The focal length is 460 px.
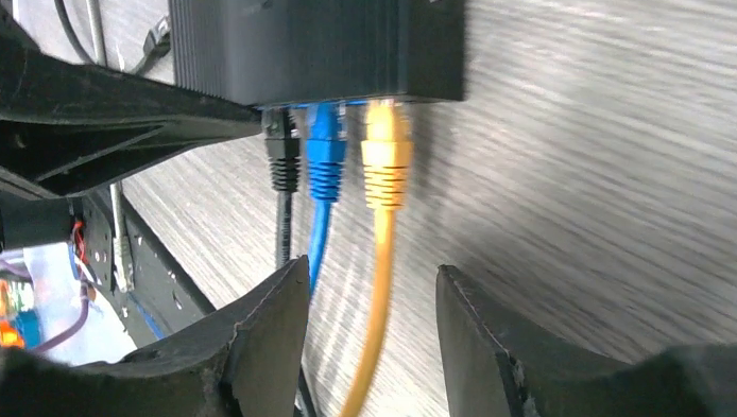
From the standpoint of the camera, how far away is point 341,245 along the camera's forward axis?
18.9 cm

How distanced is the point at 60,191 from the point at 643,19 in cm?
19.0

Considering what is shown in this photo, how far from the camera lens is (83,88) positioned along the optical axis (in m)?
0.13

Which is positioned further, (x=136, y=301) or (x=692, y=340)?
(x=136, y=301)

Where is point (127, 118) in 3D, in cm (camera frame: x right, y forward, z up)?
(-7.3, 14.1, 2.7)

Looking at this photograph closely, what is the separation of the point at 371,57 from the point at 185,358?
0.09 meters

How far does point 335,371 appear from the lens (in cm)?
20.3

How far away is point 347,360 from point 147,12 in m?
0.25

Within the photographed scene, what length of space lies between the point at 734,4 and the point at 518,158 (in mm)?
56

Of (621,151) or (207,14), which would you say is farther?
(207,14)

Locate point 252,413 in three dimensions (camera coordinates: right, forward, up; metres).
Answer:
(-0.022, 0.086, -0.039)

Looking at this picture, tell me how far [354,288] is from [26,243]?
35.6 centimetres

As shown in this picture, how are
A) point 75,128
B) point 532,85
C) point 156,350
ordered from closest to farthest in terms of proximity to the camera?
point 156,350 → point 532,85 → point 75,128

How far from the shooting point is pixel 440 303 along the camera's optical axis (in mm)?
132

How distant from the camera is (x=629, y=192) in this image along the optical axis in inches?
4.34

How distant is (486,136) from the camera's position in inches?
5.35

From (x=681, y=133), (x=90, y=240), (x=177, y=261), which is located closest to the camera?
(x=681, y=133)

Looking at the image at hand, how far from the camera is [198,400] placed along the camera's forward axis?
62 millimetres

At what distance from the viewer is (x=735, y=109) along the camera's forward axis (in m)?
0.09

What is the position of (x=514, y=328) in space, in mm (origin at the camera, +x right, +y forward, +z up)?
(28, 87, -23)

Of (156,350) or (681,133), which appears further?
(681,133)

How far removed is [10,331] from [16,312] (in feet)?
0.16

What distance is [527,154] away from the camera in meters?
0.13
